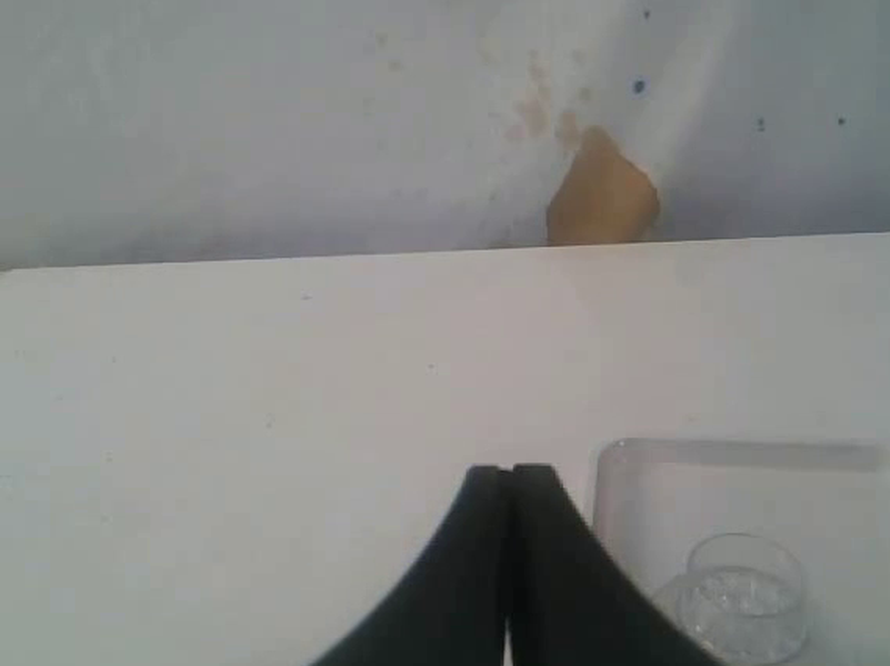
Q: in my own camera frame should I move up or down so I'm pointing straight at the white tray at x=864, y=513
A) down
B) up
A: A
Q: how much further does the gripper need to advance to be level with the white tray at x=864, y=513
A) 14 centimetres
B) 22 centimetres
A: B
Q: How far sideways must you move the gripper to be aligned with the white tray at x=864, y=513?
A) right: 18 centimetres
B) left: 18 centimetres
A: A
